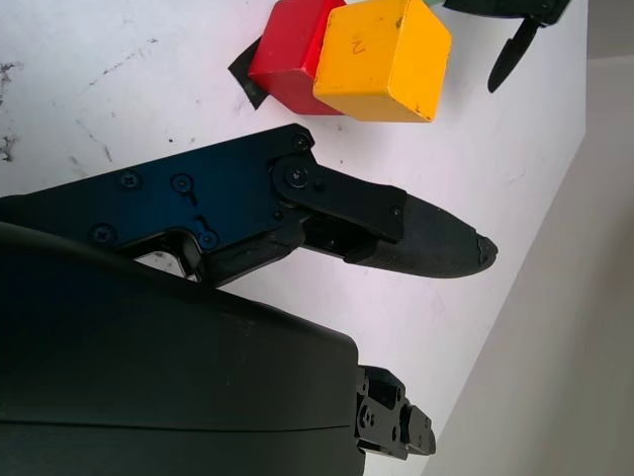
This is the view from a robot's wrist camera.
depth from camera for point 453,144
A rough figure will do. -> Depth: 17 in.
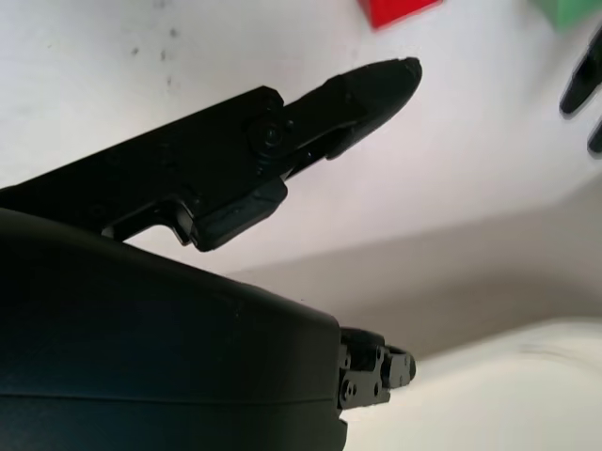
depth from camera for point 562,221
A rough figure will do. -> Depth: 42 in.
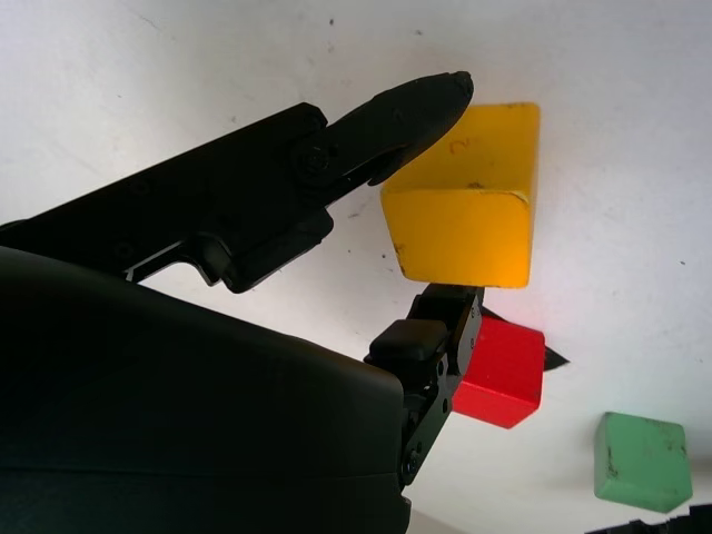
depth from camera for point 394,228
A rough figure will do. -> Depth: 6 in.
